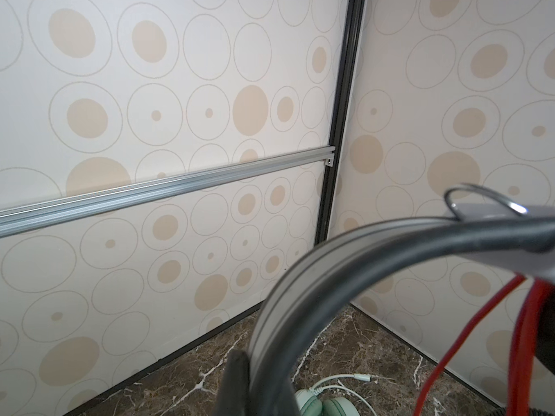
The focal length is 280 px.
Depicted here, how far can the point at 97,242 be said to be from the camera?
49.5 centimetres

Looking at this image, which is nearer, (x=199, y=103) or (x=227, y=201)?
(x=199, y=103)

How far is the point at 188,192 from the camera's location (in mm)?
595

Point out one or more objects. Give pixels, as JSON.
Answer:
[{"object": "band", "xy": [331, 260]}]

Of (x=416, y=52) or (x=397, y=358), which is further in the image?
(x=397, y=358)

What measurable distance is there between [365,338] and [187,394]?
0.48 meters

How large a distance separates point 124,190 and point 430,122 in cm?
68.9

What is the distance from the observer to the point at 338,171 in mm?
905

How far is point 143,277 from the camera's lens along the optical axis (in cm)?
58.7

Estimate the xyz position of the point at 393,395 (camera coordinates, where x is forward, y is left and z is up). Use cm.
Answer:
(65.0, -25.7, -39.6)

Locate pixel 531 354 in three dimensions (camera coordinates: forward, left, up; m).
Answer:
(0.120, -0.101, -0.055)

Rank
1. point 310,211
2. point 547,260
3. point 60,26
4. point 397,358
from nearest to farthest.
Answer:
point 547,260, point 60,26, point 397,358, point 310,211

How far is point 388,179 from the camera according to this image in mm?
792

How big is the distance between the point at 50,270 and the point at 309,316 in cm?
57.1

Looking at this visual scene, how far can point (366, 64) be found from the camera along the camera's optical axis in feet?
2.53

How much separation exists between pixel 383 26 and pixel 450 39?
16.5 cm

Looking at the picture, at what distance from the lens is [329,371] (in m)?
0.69

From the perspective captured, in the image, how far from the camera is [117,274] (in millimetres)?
541
